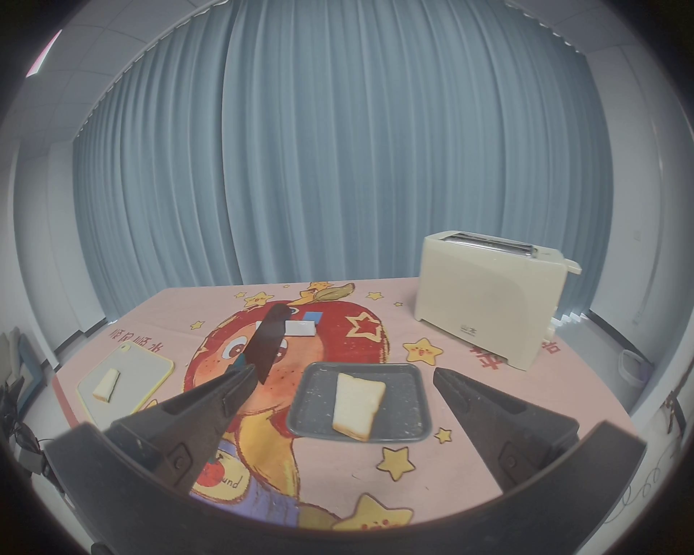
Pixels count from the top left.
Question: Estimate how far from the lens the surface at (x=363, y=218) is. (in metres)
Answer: The camera is 0.955 m from the surface at (x=363, y=218).

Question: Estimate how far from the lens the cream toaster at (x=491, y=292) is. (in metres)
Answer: The camera is 0.219 m from the cream toaster at (x=491, y=292).

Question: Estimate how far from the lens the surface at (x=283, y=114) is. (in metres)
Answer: The camera is 0.768 m from the surface at (x=283, y=114).

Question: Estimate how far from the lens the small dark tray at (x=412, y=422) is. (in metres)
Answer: The camera is 0.167 m from the small dark tray at (x=412, y=422).

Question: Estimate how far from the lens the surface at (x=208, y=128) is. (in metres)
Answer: The camera is 0.752 m from the surface at (x=208, y=128).

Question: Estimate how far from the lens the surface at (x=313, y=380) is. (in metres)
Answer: The camera is 0.232 m from the surface at (x=313, y=380).

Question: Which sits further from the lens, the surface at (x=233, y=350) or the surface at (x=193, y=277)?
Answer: Looks like the surface at (x=193, y=277).

